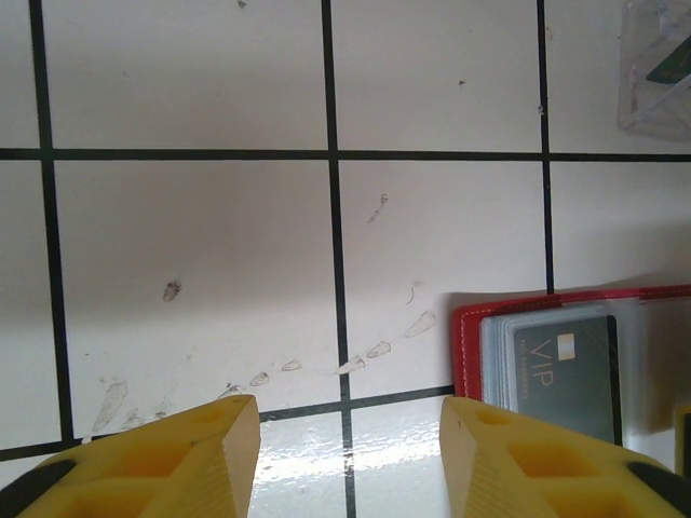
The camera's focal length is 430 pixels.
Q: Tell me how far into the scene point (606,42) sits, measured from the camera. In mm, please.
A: The camera is 201 mm from point (606,42).
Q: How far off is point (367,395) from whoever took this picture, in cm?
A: I'd say 17.4 cm.
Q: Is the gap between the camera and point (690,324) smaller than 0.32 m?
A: Yep
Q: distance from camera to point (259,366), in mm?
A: Looks like 163 mm.
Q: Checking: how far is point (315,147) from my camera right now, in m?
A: About 0.166 m from the camera.
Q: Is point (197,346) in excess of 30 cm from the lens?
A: Nope
